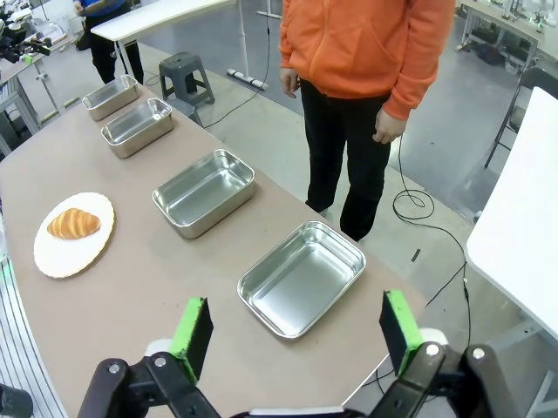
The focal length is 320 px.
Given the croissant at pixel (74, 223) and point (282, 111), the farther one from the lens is point (282, 111).
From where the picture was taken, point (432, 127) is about 7.1 feet away.
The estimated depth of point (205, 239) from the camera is 1.9 feet.
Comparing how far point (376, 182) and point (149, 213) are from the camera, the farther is point (376, 182).
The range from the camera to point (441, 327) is 4.2 feet.
